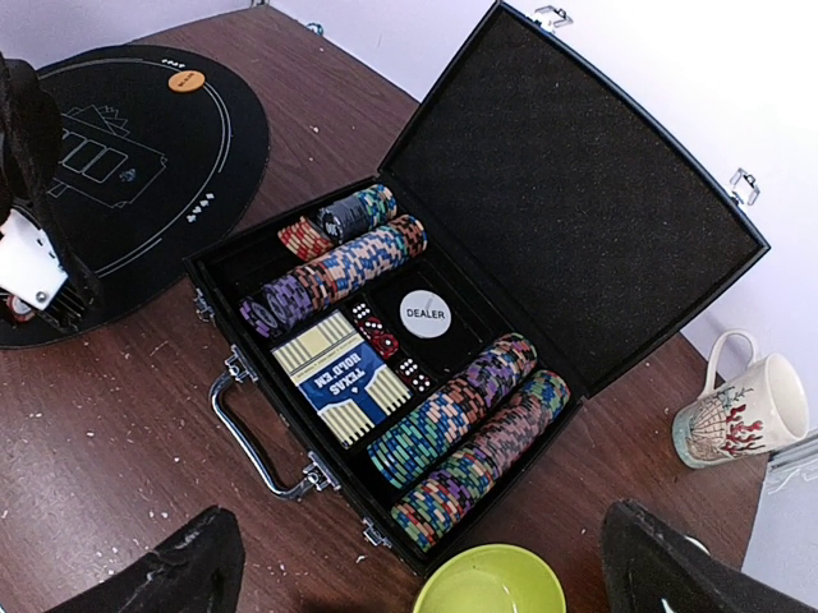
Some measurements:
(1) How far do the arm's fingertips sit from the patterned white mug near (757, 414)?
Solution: 15.1 in
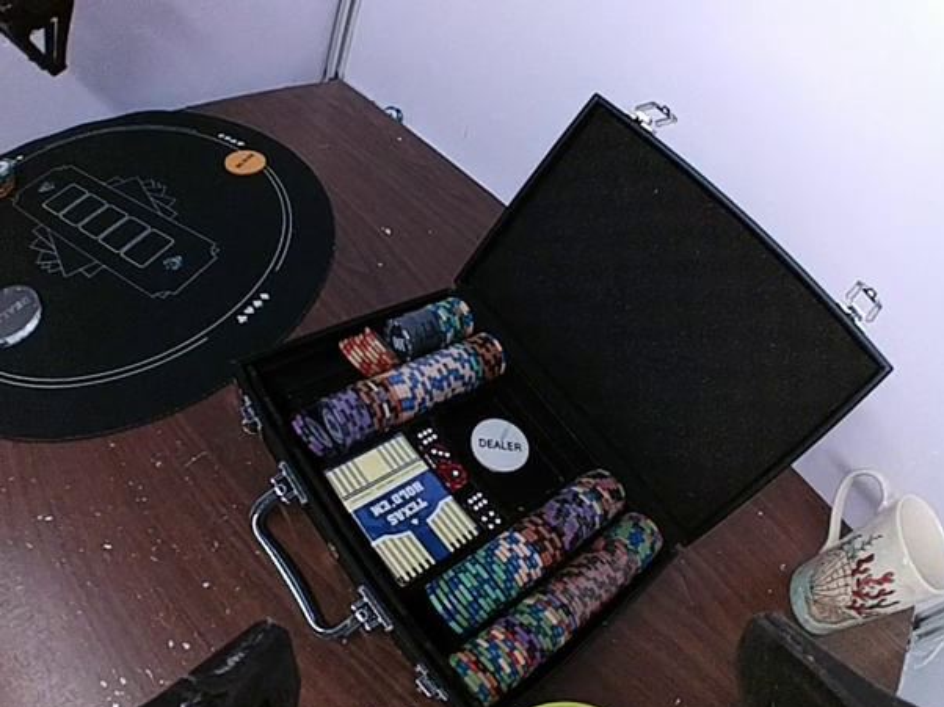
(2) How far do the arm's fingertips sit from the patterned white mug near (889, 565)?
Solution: 15.3 in
